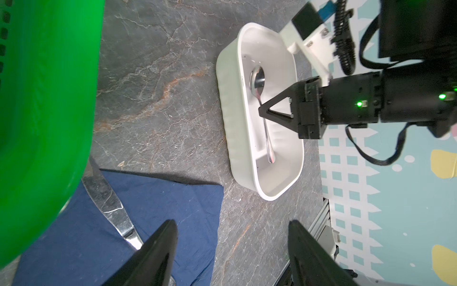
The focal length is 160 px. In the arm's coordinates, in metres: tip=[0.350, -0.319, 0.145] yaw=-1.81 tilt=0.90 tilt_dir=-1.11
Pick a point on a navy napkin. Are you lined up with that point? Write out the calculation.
Navy napkin: at (160, 198)
Spot straight below the gripper: (154, 191)
Gap right in the image ≈ 0.007 m
Gap up in the image ≈ -0.010 m
Image right, in the arm's axes = (cos(yaw), sin(yaw)) = (cos(-1.81), sin(-1.81)) = (-0.237, -0.972)
Image up, in the arm's axes = (-sin(yaw), cos(yaw)) = (0.972, -0.237)
Move = gap right × image right + gap up × image up = 0.007 × (-0.237, -0.972) + (-0.010) × (0.972, -0.237) = (-0.011, -0.004) m
Goal = tip + move = (0.350, -0.319) + (-0.011, -0.004) = (0.339, -0.323) m
Length of the move = √((-0.011)² + (-0.004)²) = 0.012 m
Lined up (within 0.02 m)? 0.012 < 0.02, so yes
